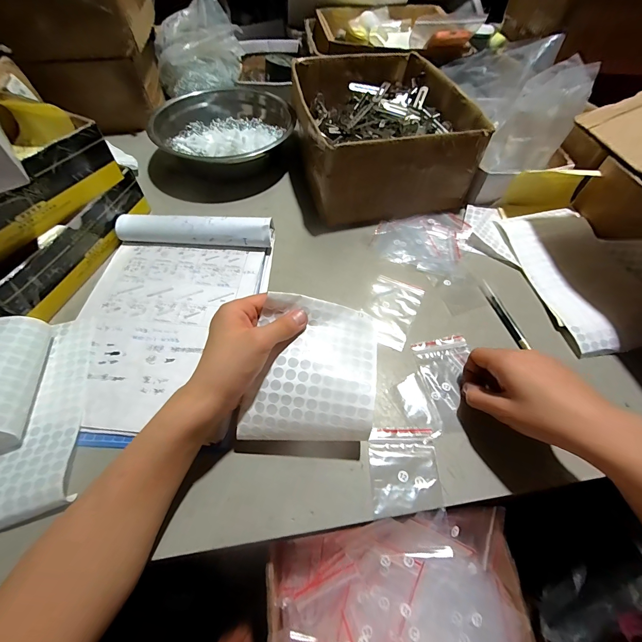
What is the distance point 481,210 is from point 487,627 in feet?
1.733

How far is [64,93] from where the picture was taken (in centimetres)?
55.1

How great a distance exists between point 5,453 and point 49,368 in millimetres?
87

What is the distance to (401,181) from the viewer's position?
0.479 metres

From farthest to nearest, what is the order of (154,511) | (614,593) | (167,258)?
1. (614,593)
2. (167,258)
3. (154,511)

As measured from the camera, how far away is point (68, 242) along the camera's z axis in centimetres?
39.3

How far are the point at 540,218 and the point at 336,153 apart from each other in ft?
1.114

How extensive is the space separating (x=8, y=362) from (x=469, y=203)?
63.5cm

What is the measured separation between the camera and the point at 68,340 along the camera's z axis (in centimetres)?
37.4

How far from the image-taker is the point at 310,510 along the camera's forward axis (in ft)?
0.966

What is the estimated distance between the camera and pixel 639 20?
1.573ft

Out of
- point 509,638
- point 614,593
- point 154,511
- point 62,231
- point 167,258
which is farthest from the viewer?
point 614,593

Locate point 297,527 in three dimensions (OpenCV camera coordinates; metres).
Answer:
(-0.022, 0.188, 0.289)

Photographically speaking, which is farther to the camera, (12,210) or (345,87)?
(345,87)

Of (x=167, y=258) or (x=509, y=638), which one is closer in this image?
(x=509, y=638)

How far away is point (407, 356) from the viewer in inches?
15.12

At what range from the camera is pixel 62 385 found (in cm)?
34.4

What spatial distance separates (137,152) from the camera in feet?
2.001

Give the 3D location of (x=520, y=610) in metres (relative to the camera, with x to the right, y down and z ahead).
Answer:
(0.195, 0.284, 0.310)

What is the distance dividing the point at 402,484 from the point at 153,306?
35.6 cm

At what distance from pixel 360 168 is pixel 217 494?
43.4cm

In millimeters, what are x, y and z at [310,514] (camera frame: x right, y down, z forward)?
(-10, 179, 293)

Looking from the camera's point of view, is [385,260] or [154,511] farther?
[385,260]
